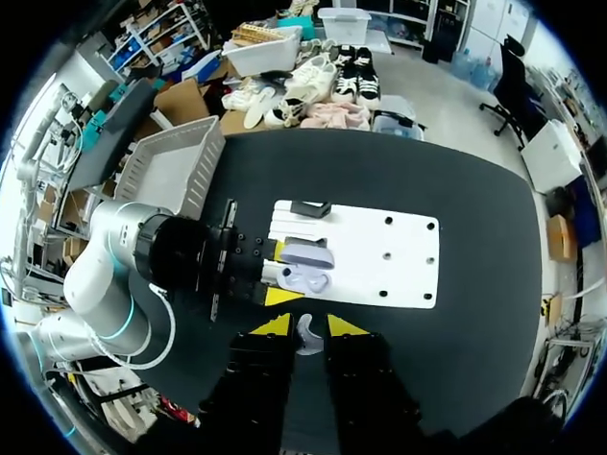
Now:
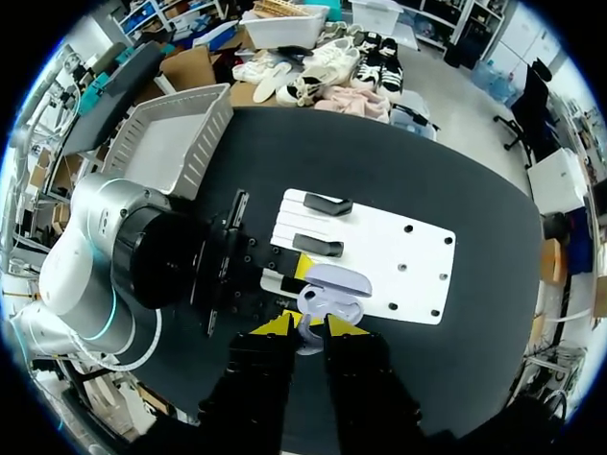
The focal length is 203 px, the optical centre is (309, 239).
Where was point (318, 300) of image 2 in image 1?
[293, 276]
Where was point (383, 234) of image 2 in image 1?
[365, 228]
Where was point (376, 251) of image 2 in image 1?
[360, 244]
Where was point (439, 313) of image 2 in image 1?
[432, 296]
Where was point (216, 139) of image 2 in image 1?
[213, 166]
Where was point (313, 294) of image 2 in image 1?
[289, 271]
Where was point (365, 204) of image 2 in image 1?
[346, 205]
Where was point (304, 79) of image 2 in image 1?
[287, 101]
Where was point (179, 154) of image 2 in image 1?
[181, 180]
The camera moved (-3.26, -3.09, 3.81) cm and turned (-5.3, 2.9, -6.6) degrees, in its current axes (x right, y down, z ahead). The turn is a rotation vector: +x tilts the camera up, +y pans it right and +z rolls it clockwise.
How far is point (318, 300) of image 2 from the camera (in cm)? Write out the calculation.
Same point in image 1: (293, 276)
Lens distortion: small
Corrected for the turn = (293, 276) rotated by (5.3, -2.9, 6.6) degrees = (280, 254)
Parallax in y = 254 - 300 = -46 px
Pixels from centre = 254 - 239 = 15 px
Depth = (focal length * move down - pixels from centre * move ahead) / parallax = (203 * (-3.09) - 15 * 3.81) / (-46) = (-627.27 - 57.15) / (-46) = -684.42 / (-46) = 14.9 cm
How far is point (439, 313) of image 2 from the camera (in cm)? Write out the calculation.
Same point in image 1: (432, 296)
Lens distortion: too large to triangulate
Depth by eye ≈ 26.0 cm
